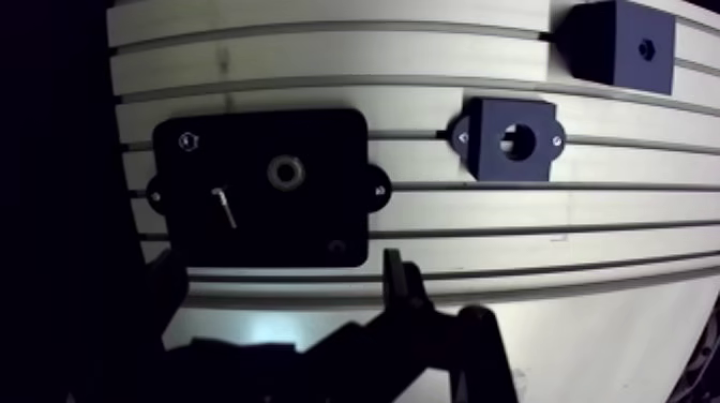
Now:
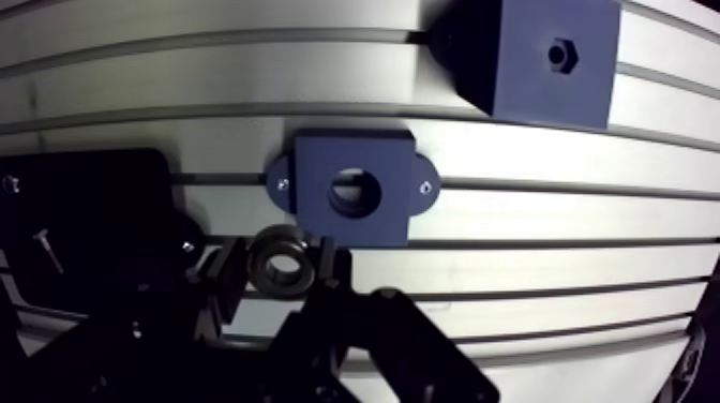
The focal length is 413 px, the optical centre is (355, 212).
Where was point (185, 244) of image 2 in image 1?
[377, 191]
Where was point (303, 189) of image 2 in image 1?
[484, 139]
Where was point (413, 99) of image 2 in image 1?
[546, 79]
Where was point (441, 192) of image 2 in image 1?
[565, 145]
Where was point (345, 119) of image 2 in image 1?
[503, 91]
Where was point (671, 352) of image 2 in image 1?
[712, 282]
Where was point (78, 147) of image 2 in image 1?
[272, 108]
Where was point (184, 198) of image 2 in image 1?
[377, 152]
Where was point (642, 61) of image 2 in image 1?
[683, 55]
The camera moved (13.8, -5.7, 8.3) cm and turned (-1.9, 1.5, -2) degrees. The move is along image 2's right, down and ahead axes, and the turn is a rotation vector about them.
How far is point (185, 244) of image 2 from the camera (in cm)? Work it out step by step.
Same point in image 1: (377, 191)
Lens distortion: too large to triangulate
Estimated depth ~ 29.1 cm
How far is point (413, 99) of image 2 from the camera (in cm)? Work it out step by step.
Same point in image 1: (546, 79)
Lens distortion: too large to triangulate
Estimated depth ~ 26.2 cm
